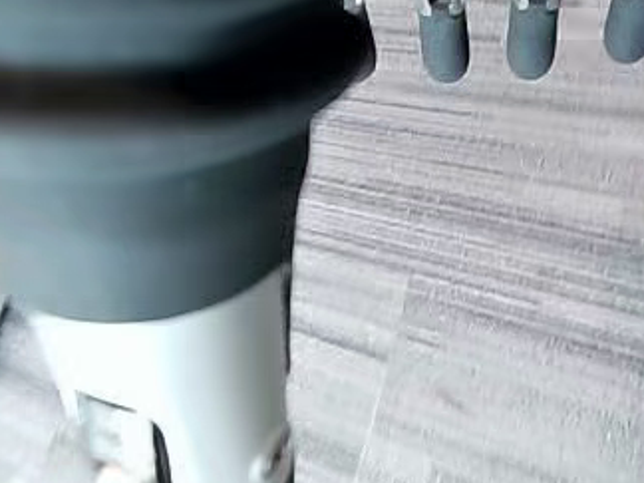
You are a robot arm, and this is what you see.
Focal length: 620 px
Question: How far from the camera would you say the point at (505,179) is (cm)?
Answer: 68 cm

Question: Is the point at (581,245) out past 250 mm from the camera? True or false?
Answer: true

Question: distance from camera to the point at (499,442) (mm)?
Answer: 646 mm

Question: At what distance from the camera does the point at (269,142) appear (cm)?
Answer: 6 cm

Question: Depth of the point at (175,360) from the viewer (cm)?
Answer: 7 cm

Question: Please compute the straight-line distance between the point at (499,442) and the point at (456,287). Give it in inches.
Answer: 7 in

